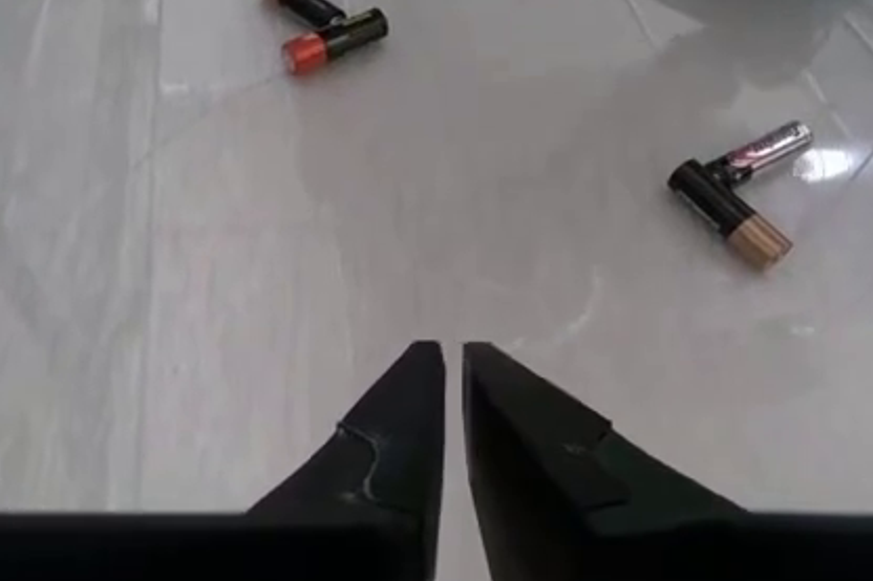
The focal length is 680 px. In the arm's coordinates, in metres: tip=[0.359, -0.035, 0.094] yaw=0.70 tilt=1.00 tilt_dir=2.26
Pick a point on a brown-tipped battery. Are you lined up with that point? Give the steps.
Brown-tipped battery: at (758, 242)
Going straight down, the gripper lands at: (413, 537)
Error right in the image ≈ 0.124 m
Error up in the image ≈ 0.099 m
Image right, in the arm's axes = (cos(yaw), sin(yaw)) = (cos(0.70), sin(0.70)) = (0.765, 0.644)
Image up, in the arm's axes = (-sin(yaw), cos(yaw)) = (-0.644, 0.765)
Move = error right × image right + error up × image up = 0.124 × (0.765, 0.644) + 0.099 × (-0.644, 0.765) = (0.031, 0.156) m
Goal = tip + move = (0.359, -0.035) + (0.031, 0.156) = (0.390, 0.121) m
Length of the move = √(0.031² + 0.156²) = 0.159 m
Lined up (within 0.02 m)? 0.159 ≥ 0.02, so no
